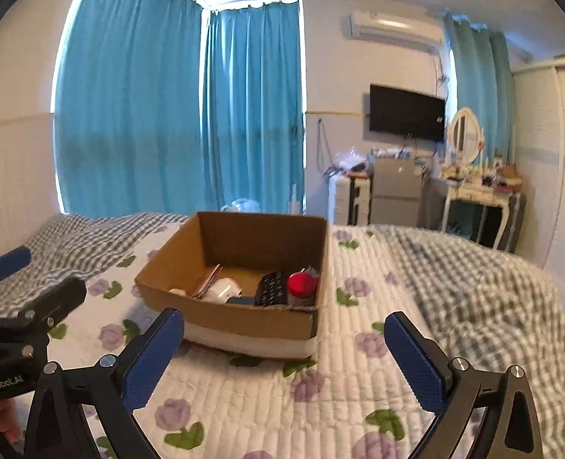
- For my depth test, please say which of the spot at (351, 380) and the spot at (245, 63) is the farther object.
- The spot at (245, 63)
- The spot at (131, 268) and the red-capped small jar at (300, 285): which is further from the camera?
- The spot at (131, 268)
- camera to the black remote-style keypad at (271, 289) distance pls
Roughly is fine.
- About 0.33 m
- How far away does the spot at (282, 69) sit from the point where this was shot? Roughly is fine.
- About 1.80 m
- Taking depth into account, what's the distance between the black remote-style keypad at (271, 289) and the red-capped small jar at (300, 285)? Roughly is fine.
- About 0.07 m
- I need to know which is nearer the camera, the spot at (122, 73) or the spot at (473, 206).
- The spot at (122, 73)
